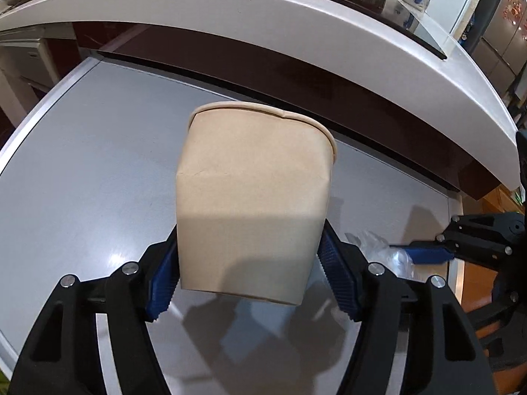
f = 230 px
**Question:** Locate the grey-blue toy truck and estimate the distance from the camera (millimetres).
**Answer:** not in this picture

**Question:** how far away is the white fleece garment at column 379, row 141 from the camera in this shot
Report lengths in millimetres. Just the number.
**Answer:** no white fleece garment visible

